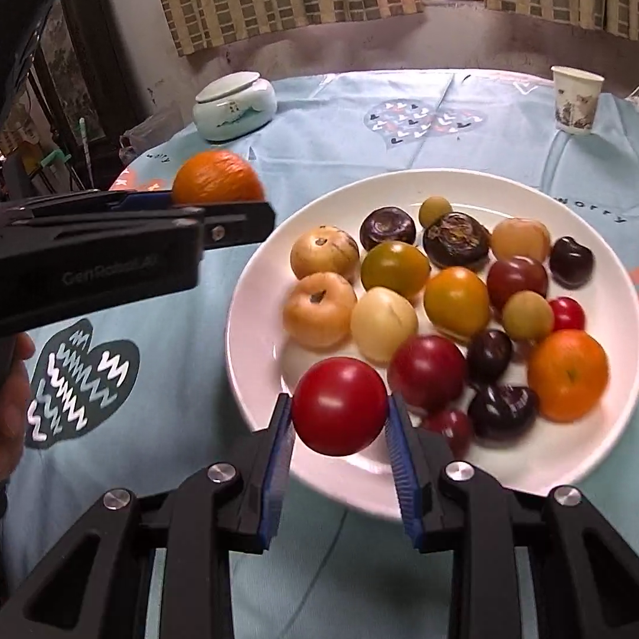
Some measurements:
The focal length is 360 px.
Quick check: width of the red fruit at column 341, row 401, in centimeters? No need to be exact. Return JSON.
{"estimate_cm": 3}

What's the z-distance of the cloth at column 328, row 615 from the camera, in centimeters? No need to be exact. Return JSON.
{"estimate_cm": 13}

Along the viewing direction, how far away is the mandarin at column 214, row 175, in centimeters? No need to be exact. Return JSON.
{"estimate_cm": 14}

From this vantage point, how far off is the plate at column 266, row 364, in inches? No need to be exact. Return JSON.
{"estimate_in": 8}

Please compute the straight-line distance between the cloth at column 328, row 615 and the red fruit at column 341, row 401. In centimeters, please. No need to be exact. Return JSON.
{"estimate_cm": 12}

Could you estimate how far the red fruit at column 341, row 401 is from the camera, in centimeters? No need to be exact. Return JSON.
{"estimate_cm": 10}

